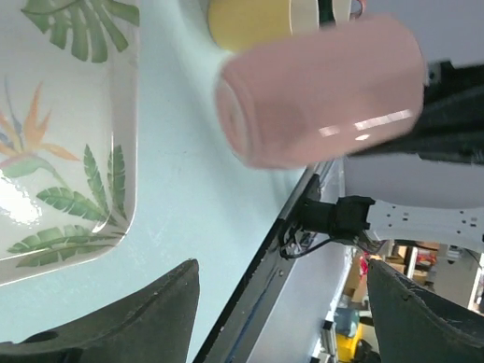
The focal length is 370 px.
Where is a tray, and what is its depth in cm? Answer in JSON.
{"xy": [63, 53], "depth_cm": 24.9}
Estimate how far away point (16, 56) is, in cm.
22.3
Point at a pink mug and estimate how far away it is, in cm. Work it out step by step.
Position in the image: (331, 92)
Edges: (221, 123), (426, 65)
Size in the image = √((426 - 221)² + (123 - 65)²) = 213 px
Actual size ≈ 12.9 cm
Distance from the camera = focal length × actual size / size in the image = 370 × 12.9 / 213 = 22.4 cm
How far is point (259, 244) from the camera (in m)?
0.60
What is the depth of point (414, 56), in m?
0.22
